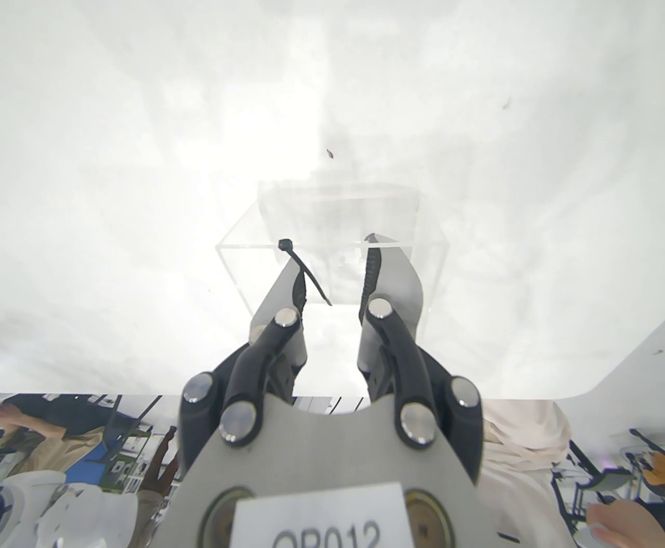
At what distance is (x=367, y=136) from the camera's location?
0.339 feet

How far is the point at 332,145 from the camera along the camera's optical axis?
0.107 m

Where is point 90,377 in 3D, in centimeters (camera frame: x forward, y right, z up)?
(34.5, -37.0, -17.6)

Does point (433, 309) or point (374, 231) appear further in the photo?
point (433, 309)

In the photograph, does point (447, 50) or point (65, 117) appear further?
point (65, 117)

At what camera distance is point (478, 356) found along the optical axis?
0.692 ft

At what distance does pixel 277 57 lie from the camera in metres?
0.087

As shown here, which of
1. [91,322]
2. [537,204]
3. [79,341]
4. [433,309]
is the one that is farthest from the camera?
[79,341]

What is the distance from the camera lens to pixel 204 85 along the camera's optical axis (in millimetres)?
95

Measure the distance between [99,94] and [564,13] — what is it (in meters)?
0.179

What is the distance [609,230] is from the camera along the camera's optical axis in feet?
0.401

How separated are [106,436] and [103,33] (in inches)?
104.04

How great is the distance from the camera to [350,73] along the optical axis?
8.9cm

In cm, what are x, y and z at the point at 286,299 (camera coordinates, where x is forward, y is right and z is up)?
(8.9, -1.8, -1.4)

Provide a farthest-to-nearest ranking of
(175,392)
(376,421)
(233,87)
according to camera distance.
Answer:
1. (175,392)
2. (233,87)
3. (376,421)

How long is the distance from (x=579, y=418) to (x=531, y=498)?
6.142 feet

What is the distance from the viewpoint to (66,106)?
0.341 ft

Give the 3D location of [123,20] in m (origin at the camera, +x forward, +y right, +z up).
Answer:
(0.083, -0.078, 0.088)

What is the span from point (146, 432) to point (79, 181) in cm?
520.5

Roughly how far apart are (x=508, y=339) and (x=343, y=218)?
173 mm

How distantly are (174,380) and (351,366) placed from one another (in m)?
0.259

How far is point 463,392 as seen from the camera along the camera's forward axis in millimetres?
64

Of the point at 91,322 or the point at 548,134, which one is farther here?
the point at 91,322
